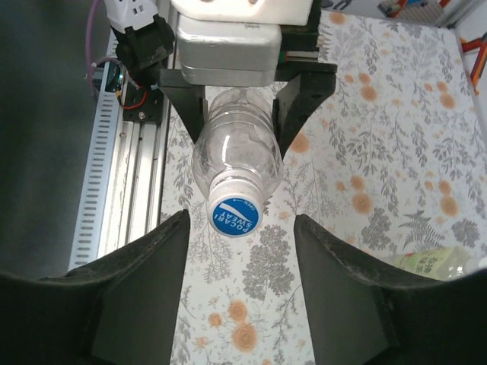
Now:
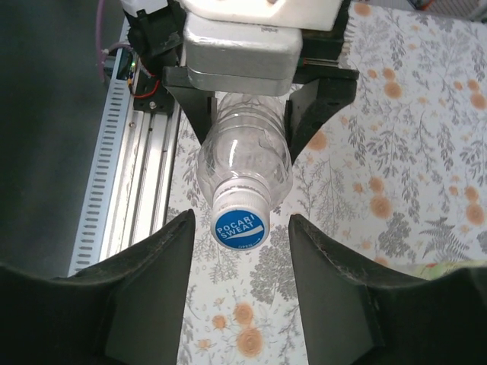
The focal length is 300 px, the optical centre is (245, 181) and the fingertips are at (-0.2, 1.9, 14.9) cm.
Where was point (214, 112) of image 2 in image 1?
[206, 113]
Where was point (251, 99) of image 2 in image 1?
[240, 98]
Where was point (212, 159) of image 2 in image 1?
[206, 154]
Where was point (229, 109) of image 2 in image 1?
[219, 108]
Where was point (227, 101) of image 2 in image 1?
[218, 102]
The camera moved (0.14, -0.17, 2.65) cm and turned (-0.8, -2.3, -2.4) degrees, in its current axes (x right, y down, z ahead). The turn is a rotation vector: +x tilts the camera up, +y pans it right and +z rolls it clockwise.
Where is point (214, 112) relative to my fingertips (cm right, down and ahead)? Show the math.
Match in image 1: (206, 113)
Lens distortion: small
Corrected for the turn = (206, 113) rotated by (0.8, 2.3, 2.4) degrees = (221, 108)
Shift in x = 221 − 214 = 7 px, too small to triangulate
Depth ≈ 21.6 cm
Right of the camera = (x − centre x) × depth / focal length = (214 − 245) × 21.6 / 300 = -2.2 cm
Down from the camera = (y − centre y) × depth / focal length = (112 − 181) × 21.6 / 300 = -5.0 cm
From the fingertips = (right, down, depth) − fingertips = (-2.2, -5.0, 21.6) − (-0.2, 1.9, 14.9) = (-2.0, -6.9, 6.7) cm
Would closing now pinch that exact spot? no
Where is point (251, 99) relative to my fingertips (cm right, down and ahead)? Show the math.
Match in image 1: (240, 98)
Lens distortion: small
Corrected for the turn = (240, 98) rotated by (0.8, 2.3, 2.4) degrees = (256, 94)
Shift in x = 256 − 251 = 5 px, too small to triangulate
Depth ≈ 22.4 cm
Right of the camera = (x − centre x) × depth / focal length = (251 − 245) × 22.4 / 300 = 0.4 cm
Down from the camera = (y − centre y) × depth / focal length = (99 − 181) × 22.4 / 300 = -6.1 cm
From the fingertips = (right, down, depth) − fingertips = (0.4, -6.1, 22.4) − (-0.2, 1.9, 14.9) = (0.6, -8.0, 7.5) cm
Would closing now pinch that exact spot? no
